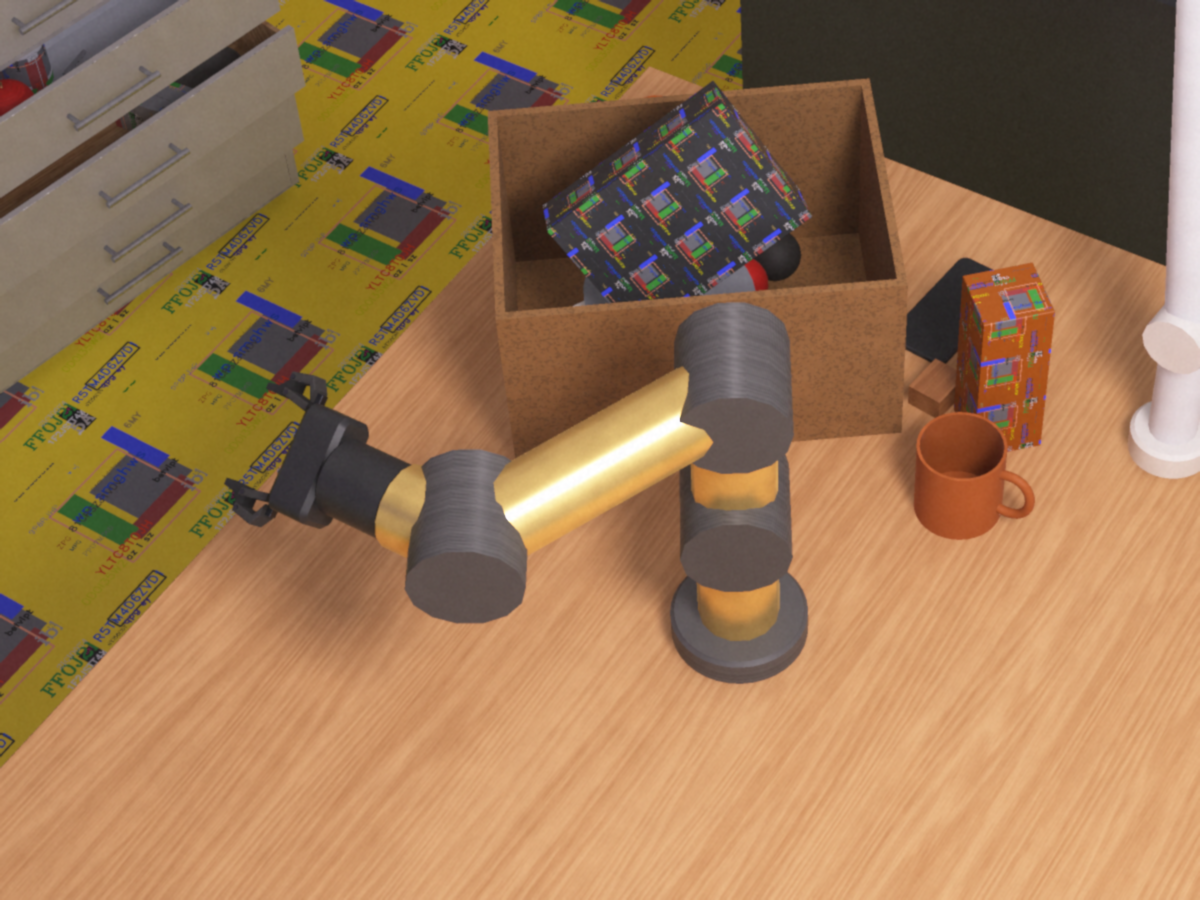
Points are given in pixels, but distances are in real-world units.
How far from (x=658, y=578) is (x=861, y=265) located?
47.5 centimetres

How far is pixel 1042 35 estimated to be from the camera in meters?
2.882

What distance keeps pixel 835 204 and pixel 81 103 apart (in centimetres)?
136.9

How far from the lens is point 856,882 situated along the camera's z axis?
7.338 ft

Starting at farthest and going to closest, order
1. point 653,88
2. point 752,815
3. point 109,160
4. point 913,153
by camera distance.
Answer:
point 109,160
point 913,153
point 653,88
point 752,815

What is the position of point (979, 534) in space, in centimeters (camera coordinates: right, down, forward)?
(37.8, 8.4, 247.7)

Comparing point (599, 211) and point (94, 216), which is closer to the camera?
point (599, 211)

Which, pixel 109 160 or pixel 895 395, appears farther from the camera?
pixel 109 160

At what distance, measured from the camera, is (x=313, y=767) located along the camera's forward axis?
2354 millimetres

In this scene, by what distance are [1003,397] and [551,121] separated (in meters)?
0.554

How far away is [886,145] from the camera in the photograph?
10.374ft

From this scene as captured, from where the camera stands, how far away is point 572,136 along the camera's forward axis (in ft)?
8.610

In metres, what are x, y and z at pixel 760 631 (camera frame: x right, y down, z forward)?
(0.153, 0.173, 2.370)

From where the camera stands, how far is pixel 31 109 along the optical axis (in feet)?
11.643

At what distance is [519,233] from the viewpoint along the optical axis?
272.9cm

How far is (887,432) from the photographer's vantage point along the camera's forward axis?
257.0 centimetres

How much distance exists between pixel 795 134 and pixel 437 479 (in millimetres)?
736
